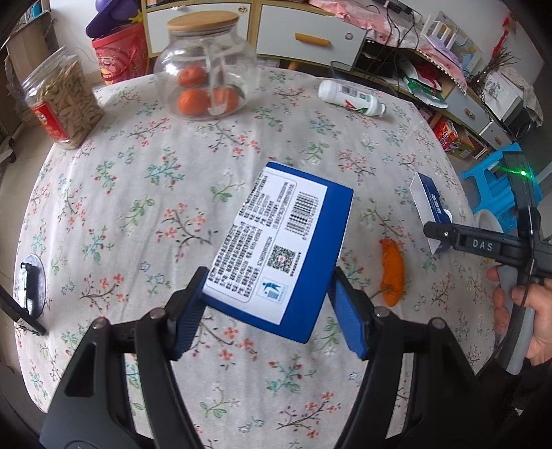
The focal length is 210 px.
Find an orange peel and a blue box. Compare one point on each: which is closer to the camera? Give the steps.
Orange peel: at (392, 273), depth: about 17.5 cm
Blue box: at (281, 242), depth: about 10.2 cm
Compare the depths: 10.2 < 17.5
Closer to the camera: blue box
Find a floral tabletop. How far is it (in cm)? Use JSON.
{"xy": [138, 207], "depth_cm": 18.4}
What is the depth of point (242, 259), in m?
0.099
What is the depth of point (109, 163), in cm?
20.0
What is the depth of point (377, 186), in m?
0.241
